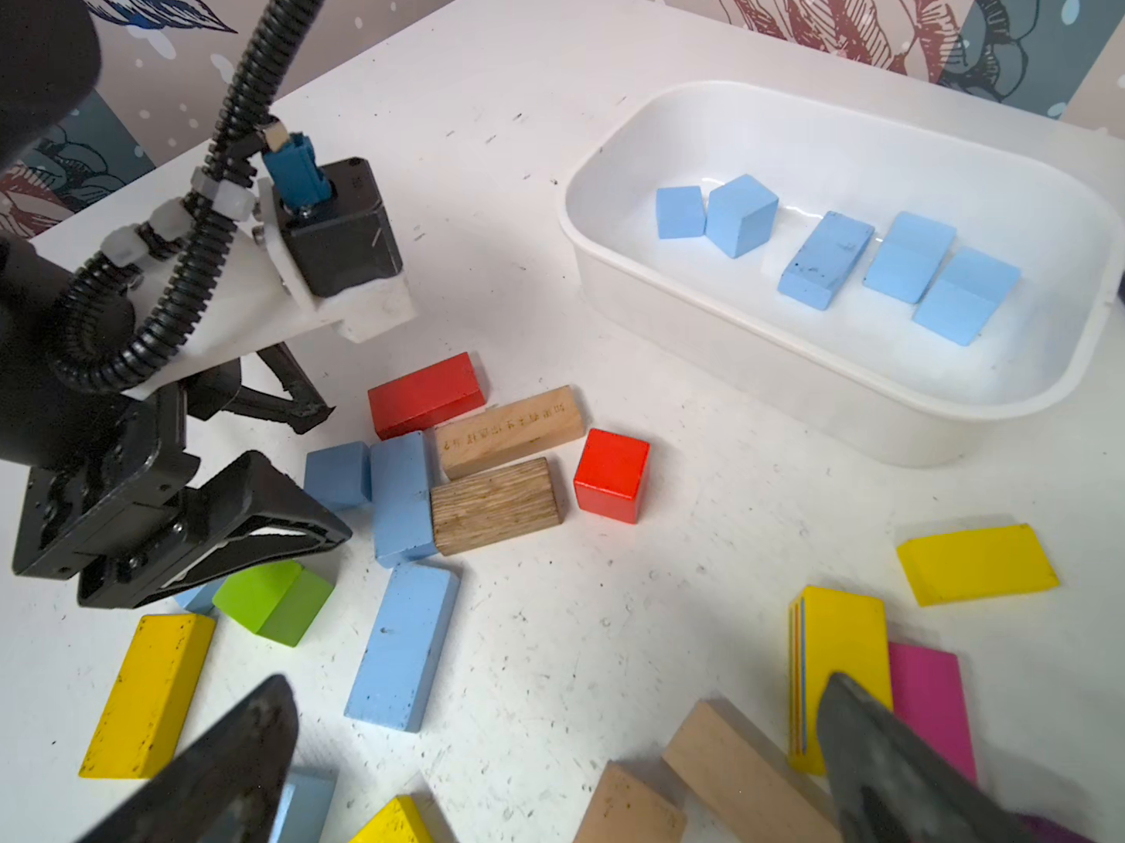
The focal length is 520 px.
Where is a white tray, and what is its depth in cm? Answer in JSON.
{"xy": [744, 348], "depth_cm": 24.4}
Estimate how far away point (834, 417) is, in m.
0.239
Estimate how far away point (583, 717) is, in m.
0.213
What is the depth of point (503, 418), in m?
0.276
